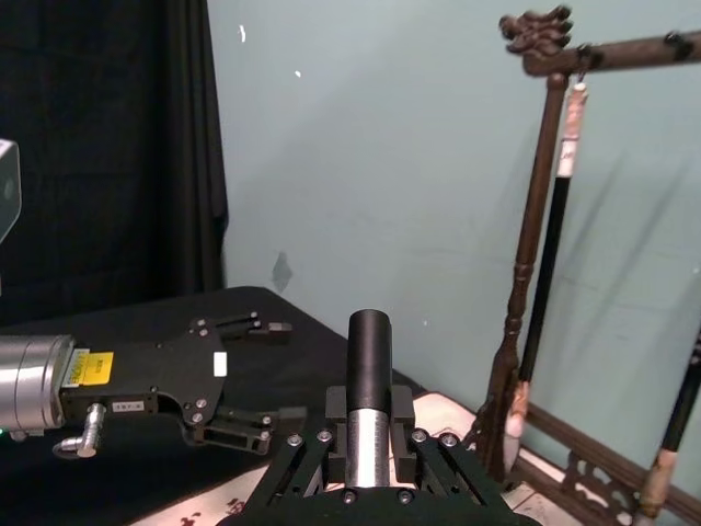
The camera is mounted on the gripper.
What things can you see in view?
Two robot grippers, a black and silver cylinder, a carved wooden stand, hanging brushes, a black cloth, a black curtain and a wall
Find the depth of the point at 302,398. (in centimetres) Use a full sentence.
The range from the camera to the point at 302,398 is 47.5 centimetres.
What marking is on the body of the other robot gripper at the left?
A yellow label with dark print
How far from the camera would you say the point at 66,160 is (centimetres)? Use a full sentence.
The camera is separated from the point at 66,160 by 73.7 centimetres.
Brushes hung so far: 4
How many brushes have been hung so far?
4 brushes
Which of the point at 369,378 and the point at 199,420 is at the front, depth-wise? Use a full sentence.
When the point at 369,378 and the point at 199,420 are compared by distance to the camera, the closer is the point at 369,378.
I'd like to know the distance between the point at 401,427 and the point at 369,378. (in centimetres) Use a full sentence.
Going straight from the point at 401,427 to the point at 369,378 covers 2.1 centimetres.
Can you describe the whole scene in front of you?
My gripper is holding an upright cylinder with a black top and a silver lower part. To the left, another robot gripper reaches over a table covered in black cloth, with a black curtain behind it. To the right, a carved dark wooden stand with brushes hanging from it stands in front of a pale blue-green wall.
